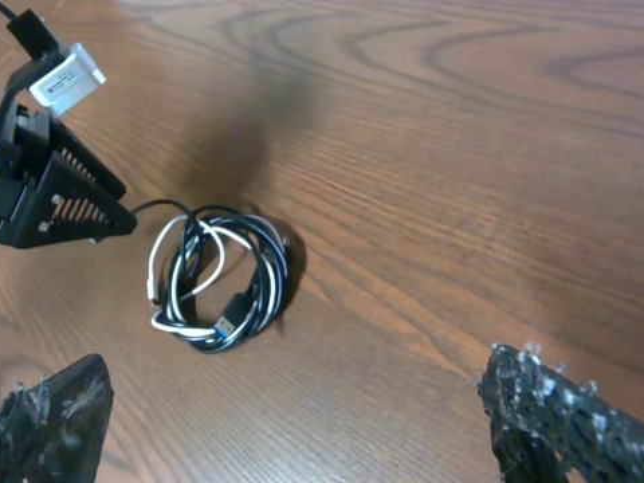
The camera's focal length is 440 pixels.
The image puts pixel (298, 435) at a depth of 28.5 cm.
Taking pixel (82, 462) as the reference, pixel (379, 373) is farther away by 20.5 cm.
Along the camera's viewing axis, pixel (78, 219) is 29.3 cm out.
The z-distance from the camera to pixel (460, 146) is 34.5 cm.
